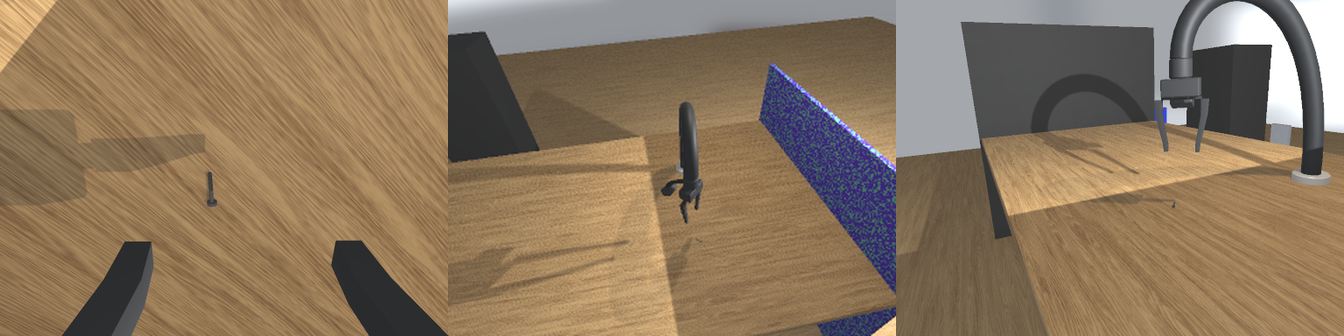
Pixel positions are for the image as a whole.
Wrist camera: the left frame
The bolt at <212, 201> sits 24 centimeters from the camera.
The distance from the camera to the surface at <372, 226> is 26 centimeters.
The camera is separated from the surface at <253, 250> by 27 centimeters.
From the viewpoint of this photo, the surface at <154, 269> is 27 centimeters away.
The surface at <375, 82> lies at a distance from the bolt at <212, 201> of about 13 centimeters.
